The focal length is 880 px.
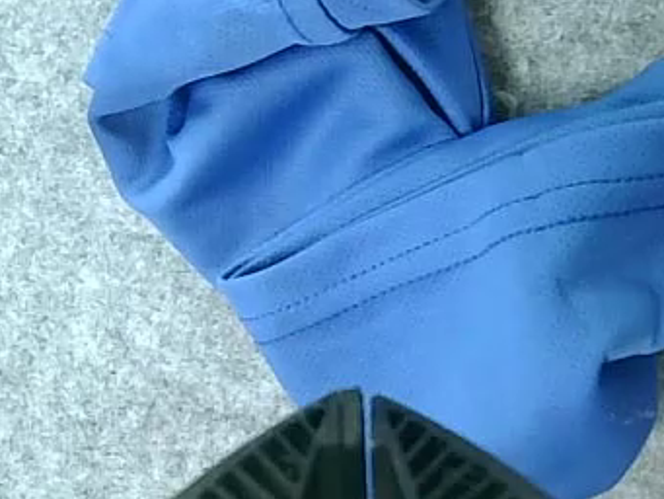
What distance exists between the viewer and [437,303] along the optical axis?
193 millimetres

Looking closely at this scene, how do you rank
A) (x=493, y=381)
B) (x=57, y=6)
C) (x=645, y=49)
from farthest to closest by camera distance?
(x=57, y=6), (x=645, y=49), (x=493, y=381)

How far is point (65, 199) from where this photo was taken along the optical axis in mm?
276

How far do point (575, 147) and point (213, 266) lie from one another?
0.335 ft

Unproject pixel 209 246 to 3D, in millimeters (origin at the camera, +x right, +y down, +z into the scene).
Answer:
(-31, -1, 229)

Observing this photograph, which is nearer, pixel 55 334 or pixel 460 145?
pixel 460 145

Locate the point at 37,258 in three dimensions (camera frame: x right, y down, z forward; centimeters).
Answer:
(-9.0, 0.3, 28.1)

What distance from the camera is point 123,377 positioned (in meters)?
0.28

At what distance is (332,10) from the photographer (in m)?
0.18

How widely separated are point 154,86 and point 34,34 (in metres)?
0.09

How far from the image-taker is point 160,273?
10.51 inches

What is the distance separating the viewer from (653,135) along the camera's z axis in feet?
0.56

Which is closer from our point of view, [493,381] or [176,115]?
[493,381]

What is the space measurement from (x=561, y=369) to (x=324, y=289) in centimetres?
5.8

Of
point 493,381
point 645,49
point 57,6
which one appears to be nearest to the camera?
point 493,381

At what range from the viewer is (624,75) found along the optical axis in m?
0.21

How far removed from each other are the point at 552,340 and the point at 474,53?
0.251 ft

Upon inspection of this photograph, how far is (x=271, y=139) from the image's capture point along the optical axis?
0.21 metres

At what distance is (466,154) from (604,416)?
0.210ft

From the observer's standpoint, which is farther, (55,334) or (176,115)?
(55,334)

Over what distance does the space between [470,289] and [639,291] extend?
0.04 m

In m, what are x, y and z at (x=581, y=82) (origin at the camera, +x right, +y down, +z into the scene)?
(0.063, -0.042, 0.218)

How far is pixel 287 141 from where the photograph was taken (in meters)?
0.21
